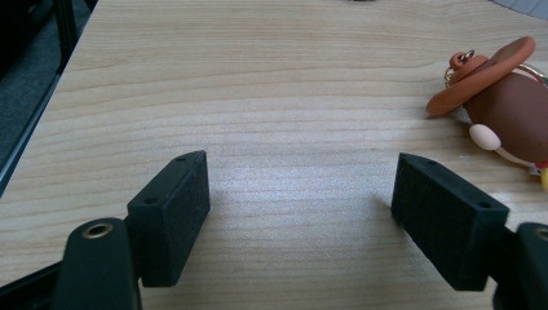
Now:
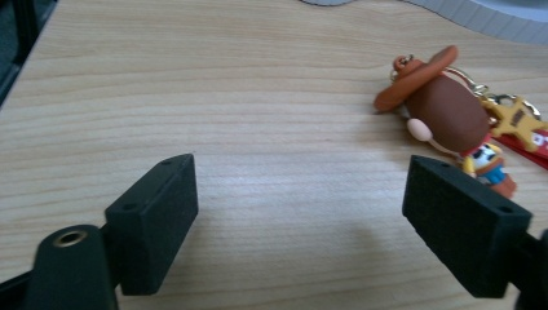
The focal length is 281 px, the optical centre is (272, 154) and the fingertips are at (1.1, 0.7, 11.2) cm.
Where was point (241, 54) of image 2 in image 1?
[275, 57]
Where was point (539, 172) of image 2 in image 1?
out of view
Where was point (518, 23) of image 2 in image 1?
out of view
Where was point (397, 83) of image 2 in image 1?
[457, 84]
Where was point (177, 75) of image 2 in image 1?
[209, 82]
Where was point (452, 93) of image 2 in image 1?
[526, 95]
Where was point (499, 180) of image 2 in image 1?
out of view
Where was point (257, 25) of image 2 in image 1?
[291, 25]
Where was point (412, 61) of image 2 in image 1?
[473, 58]
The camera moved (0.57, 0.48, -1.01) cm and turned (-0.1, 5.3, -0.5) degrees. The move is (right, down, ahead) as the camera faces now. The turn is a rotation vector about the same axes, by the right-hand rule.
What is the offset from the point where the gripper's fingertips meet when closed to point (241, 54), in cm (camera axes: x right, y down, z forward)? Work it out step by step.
In image 1: (275, 57)
Lens distortion: small
With the camera's turn undone = (275, 57) rotated by (0.1, -5.3, 0.5) degrees = (250, 56)
Parallax in x = 250 - 241 = 9 px, too small to triangulate
Depth ≈ 15.3 cm
Right of the camera = (x - centre x) · depth / focal length = (241 - 272) · 15.3 / 281 = -1.7 cm
Down from the camera = (y - centre y) · depth / focal length = (54 - 154) · 15.3 / 281 = -5.4 cm
From the fingertips = (right, down, depth) - fingertips = (-1.7, -5.4, 15.3) - (1.1, 0.7, 11.2) = (-2.8, -6.1, 4.1) cm
Would the fingertips close on that exact spot? no
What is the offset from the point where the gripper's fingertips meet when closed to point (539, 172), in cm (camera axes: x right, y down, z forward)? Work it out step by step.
In image 1: out of view, so can't triangulate
Depth ≈ 13.1 cm
Right of the camera ≈ 12.6 cm
Down from the camera ≈ 0.8 cm
From the fingertips = (right, down, depth) - fingertips = (12.6, 0.8, 13.1) - (1.1, 0.7, 11.2) = (11.5, 0.1, 1.9) cm
Would the fingertips close on that exact spot? no
